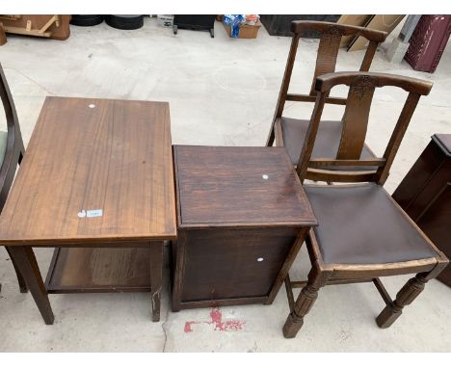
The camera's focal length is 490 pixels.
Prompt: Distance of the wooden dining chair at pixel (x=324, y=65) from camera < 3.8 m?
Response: yes

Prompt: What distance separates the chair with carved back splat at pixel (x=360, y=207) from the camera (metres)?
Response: 1.69 m

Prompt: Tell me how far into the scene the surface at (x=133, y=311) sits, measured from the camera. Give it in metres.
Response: 1.80 m

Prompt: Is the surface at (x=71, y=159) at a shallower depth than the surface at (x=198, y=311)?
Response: yes

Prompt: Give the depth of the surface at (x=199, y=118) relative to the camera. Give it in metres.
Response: 2.82 m

